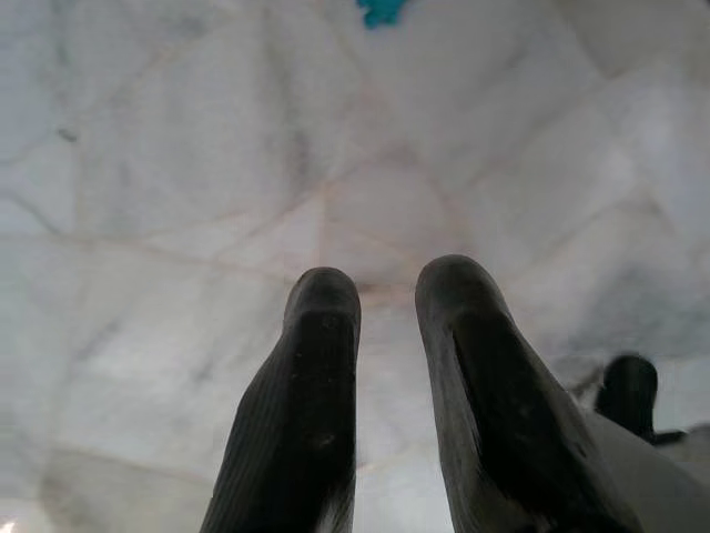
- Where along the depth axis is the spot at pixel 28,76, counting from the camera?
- 80.2cm
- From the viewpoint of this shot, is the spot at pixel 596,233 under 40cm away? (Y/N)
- N
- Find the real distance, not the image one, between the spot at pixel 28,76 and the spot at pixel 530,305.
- 94.3cm
